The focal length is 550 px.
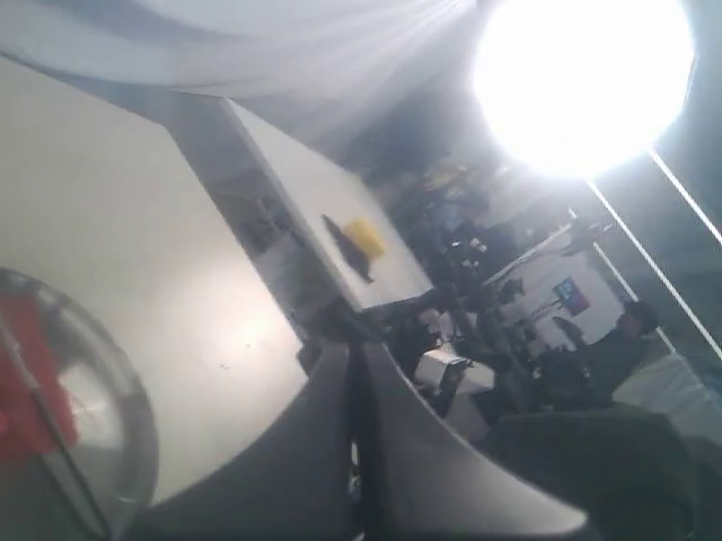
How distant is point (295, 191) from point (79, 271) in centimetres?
105.5

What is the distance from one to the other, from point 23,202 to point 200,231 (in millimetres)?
346

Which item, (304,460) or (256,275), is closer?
(304,460)

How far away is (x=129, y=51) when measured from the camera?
134.5 cm

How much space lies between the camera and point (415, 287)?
216.5 cm

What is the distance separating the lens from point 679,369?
437.0 cm

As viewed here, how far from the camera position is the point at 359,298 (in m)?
1.431

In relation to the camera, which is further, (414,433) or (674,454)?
(674,454)

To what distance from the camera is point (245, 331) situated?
2.656 ft

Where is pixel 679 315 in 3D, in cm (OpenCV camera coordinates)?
(257.3, 55.7, 450.5)

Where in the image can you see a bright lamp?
(581,79)

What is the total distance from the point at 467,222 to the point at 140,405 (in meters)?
3.089

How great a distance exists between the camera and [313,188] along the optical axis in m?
1.844

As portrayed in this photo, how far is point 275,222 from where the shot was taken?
166.1cm

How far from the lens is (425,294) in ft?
6.088

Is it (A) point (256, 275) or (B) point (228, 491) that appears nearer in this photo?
(B) point (228, 491)

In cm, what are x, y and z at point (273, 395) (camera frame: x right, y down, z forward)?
(-11.7, 20.4, 76.1)

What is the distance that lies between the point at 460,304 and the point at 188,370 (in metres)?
1.296
